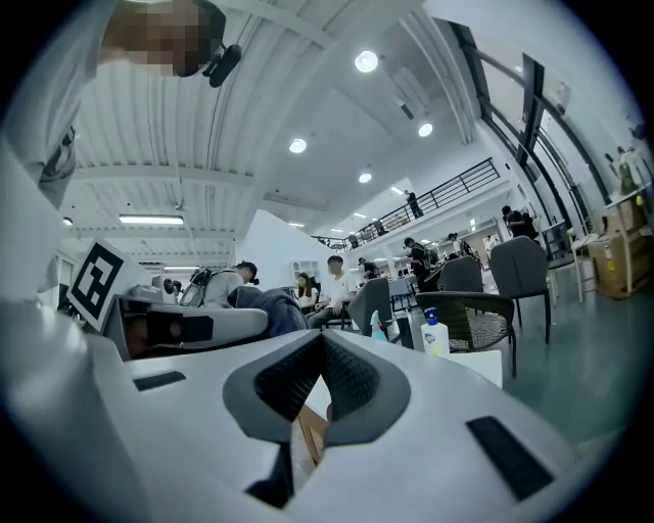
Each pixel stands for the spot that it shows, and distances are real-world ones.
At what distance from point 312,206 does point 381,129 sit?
3.598 metres

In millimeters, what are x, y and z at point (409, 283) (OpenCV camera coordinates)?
(1776, 569, 2913)

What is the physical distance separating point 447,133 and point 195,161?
6.648m

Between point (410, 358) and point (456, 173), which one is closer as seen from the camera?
point (410, 358)

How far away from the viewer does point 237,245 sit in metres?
3.177

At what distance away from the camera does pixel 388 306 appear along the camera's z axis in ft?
3.602

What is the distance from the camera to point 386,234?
5864mm

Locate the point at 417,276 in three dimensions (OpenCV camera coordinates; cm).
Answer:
(185.2, 40.2, 274.0)

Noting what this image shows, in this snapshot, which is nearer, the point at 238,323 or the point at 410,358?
the point at 410,358

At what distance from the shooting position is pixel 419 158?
453.0cm

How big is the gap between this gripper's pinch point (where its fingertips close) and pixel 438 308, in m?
0.743

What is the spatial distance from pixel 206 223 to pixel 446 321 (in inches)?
152.34

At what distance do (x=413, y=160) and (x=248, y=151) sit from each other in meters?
5.666

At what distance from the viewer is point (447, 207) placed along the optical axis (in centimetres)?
416.6

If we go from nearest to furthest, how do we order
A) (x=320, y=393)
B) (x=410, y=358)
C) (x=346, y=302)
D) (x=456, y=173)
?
1. (x=410, y=358)
2. (x=320, y=393)
3. (x=346, y=302)
4. (x=456, y=173)

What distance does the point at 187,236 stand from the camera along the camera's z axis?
276.4 cm

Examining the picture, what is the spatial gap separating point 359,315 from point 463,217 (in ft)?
17.566

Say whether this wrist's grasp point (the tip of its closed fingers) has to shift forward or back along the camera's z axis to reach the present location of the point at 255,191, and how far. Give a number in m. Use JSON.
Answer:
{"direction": "forward", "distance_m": 1.953}

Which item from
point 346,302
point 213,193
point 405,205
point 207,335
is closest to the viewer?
point 207,335

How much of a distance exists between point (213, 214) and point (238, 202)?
2.108 ft

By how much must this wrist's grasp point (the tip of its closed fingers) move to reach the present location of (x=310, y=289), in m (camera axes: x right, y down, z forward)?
(-0.204, 0.495, 2.356)

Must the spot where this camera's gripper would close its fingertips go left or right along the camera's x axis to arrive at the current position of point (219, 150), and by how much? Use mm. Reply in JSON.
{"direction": "left", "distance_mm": 1258}

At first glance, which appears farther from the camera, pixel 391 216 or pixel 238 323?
pixel 391 216

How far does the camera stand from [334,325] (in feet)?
5.029

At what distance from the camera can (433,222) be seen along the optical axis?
455.4 centimetres

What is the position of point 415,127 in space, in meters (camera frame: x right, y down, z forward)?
(2.714, -3.793, 3.340)

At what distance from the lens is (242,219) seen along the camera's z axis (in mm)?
2713
